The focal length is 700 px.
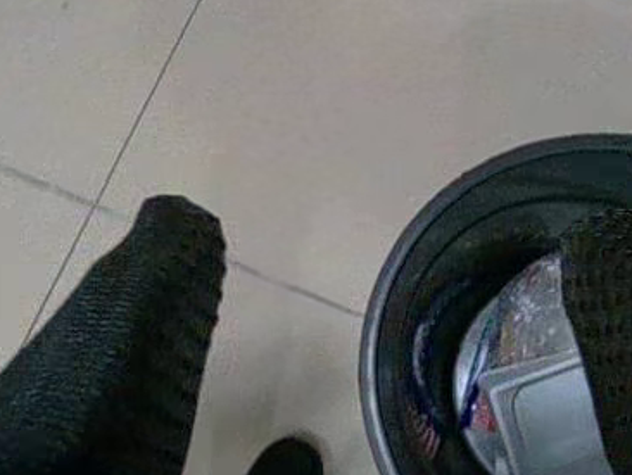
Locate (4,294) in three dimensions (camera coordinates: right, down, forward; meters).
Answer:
(-0.311, 0.055, 0.718)

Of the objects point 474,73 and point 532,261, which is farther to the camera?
point 474,73

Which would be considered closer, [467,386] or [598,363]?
[598,363]

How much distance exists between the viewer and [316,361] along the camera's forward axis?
612 millimetres

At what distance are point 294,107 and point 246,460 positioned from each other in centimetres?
33.3

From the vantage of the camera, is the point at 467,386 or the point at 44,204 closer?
the point at 467,386

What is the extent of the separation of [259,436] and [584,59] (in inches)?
17.56

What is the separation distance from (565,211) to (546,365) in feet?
0.43

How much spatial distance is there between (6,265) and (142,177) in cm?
16.3

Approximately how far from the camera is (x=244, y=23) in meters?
0.74

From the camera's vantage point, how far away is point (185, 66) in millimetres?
750

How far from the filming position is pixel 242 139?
706 mm

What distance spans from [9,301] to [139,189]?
166 millimetres

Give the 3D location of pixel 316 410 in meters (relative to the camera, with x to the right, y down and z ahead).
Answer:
(0.001, 0.143, 0.597)

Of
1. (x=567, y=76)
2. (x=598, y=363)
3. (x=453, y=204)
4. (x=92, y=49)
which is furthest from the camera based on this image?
(x=92, y=49)

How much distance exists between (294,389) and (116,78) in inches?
15.64

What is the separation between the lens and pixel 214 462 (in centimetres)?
62.3

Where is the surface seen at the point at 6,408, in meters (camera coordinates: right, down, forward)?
(-0.027, 0.015, 0.064)

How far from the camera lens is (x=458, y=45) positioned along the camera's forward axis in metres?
0.66

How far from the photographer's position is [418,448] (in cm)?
42.8

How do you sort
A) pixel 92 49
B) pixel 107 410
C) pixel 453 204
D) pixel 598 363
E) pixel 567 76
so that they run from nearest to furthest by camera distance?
pixel 107 410, pixel 598 363, pixel 453 204, pixel 567 76, pixel 92 49

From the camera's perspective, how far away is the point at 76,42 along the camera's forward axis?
79.2 cm

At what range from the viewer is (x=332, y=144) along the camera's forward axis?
2.210ft
